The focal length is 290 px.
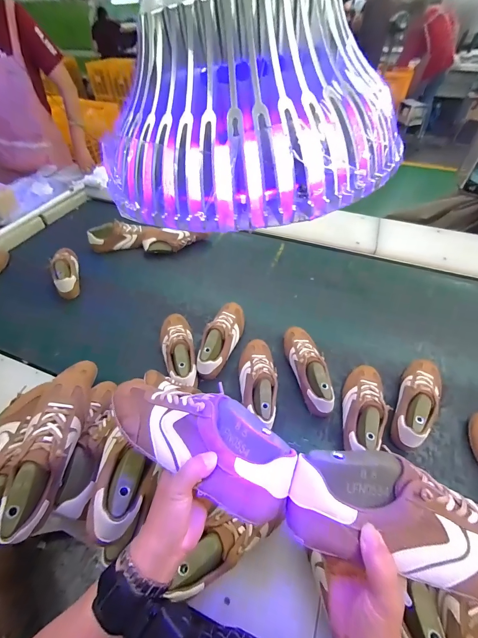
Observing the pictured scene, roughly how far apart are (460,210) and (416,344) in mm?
1495

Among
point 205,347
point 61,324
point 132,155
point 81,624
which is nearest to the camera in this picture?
point 132,155

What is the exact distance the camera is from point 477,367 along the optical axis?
864 millimetres

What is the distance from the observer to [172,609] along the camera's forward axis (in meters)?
0.271

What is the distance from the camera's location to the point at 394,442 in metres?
0.674

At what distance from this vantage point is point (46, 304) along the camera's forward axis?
3.128 feet

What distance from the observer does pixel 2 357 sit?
29.20 inches

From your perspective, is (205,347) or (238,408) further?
(205,347)

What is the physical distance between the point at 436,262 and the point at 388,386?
0.567m

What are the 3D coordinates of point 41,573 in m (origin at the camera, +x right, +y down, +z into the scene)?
(-0.710, 0.909, 1.025)

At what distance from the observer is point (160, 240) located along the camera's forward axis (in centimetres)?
112.4

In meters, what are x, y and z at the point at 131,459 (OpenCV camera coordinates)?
(-0.161, 0.211, 0.434)

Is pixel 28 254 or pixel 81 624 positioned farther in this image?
pixel 28 254

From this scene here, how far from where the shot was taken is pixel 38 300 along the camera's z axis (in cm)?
96.0

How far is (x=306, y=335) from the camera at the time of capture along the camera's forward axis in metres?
0.864

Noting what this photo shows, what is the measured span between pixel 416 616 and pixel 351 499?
0.276 metres

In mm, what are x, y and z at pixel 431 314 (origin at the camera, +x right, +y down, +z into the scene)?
(652, -16, 1010)

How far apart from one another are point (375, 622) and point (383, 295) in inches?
37.63

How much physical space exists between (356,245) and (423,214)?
4.223ft

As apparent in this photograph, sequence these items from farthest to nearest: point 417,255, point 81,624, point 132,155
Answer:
1. point 417,255
2. point 81,624
3. point 132,155

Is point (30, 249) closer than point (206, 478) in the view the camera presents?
No

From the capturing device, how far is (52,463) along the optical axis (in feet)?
1.490

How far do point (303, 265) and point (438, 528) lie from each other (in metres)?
0.932
